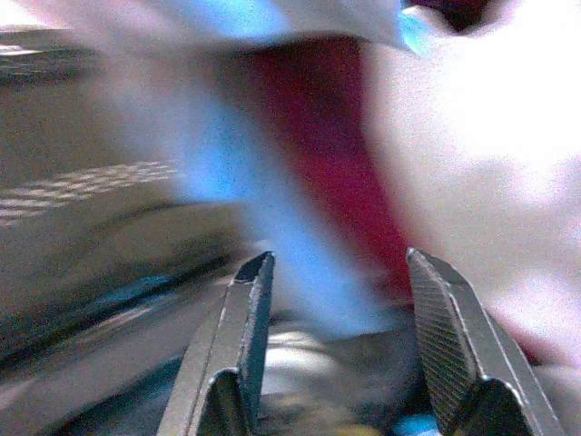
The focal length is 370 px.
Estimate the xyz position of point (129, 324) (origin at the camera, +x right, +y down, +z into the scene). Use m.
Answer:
(-0.187, 0.123, 0.421)

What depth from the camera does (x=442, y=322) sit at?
82 millimetres

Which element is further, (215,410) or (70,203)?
(70,203)

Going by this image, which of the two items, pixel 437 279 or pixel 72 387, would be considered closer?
pixel 437 279

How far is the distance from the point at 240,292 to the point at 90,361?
1.316ft

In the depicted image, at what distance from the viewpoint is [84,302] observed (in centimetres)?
40.6

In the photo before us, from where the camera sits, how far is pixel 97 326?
0.41 meters

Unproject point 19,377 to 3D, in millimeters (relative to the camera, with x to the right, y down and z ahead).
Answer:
(-272, 159, 366)

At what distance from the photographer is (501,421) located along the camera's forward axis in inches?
2.62

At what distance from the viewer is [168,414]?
63 mm

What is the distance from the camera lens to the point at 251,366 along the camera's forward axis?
75mm

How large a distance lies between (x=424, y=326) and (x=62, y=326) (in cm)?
42.3

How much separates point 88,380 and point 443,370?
0.44 m

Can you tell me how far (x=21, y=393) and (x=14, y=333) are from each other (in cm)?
5.8

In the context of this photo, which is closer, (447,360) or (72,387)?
(447,360)

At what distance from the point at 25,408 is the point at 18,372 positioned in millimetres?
35

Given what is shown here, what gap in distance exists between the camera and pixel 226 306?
0.08 meters

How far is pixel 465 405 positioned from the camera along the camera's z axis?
0.234ft

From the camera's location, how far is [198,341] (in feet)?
0.25

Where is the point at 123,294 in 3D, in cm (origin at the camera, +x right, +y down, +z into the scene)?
(-19.7, 9.0, 42.7)
